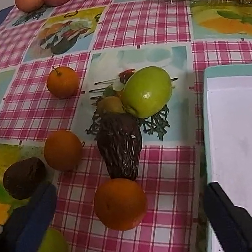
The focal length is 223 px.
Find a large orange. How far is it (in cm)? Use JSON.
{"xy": [120, 203], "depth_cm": 14.2}
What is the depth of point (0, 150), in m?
0.230
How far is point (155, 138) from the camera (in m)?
0.193
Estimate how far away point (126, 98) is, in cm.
18.7
